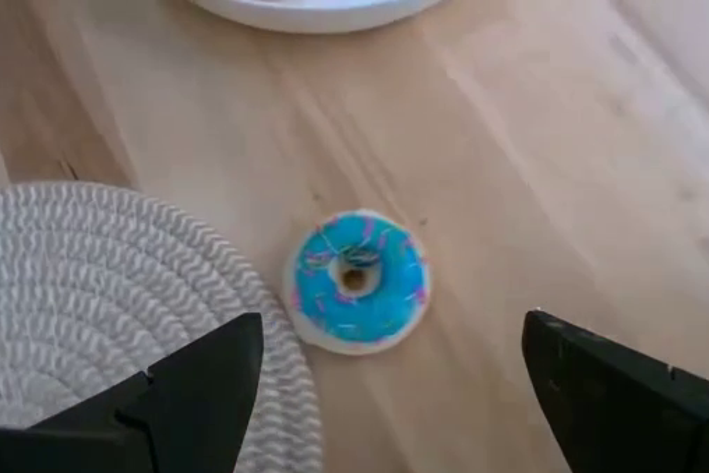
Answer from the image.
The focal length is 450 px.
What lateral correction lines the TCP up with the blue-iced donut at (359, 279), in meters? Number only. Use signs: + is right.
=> -0.010
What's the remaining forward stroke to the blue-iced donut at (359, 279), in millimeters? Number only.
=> 39
